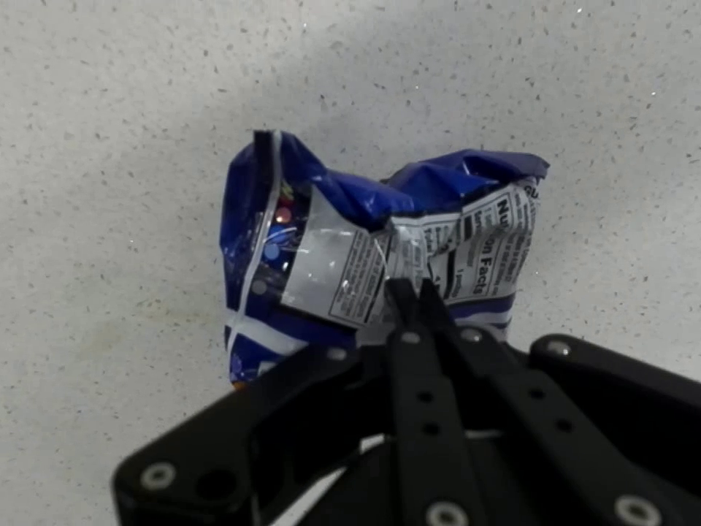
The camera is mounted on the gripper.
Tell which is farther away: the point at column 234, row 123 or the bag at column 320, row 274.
point at column 234, row 123

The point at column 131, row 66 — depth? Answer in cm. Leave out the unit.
21

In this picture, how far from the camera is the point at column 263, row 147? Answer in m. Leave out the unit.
0.16

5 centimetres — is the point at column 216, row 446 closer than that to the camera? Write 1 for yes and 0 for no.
0

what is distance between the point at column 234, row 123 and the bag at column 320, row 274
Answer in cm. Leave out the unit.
10

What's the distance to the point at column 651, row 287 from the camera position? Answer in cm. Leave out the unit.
28

